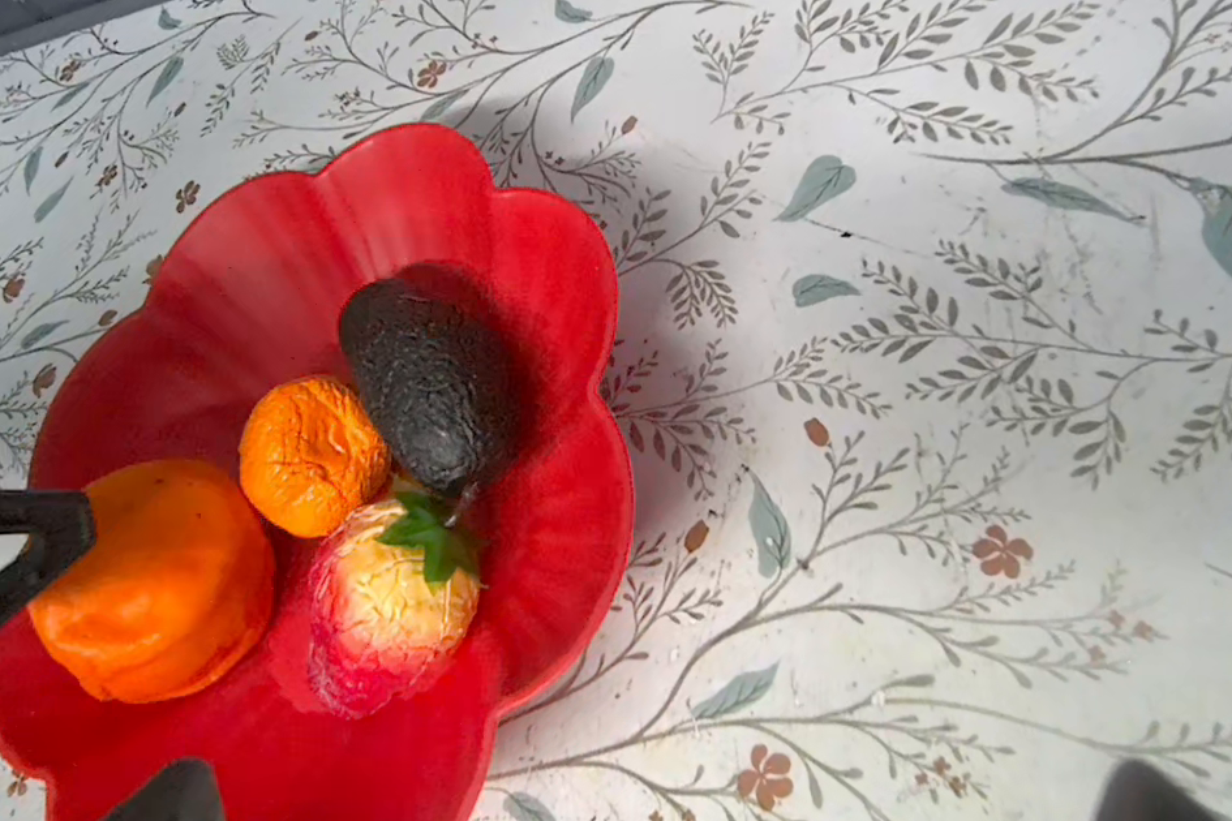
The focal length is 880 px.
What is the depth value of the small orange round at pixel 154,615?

~278 mm.

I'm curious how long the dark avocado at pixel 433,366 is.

~82 mm.

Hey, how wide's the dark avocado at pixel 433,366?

~50 mm.

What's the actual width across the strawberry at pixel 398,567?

~65 mm.

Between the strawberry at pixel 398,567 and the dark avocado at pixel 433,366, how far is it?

~61 mm.

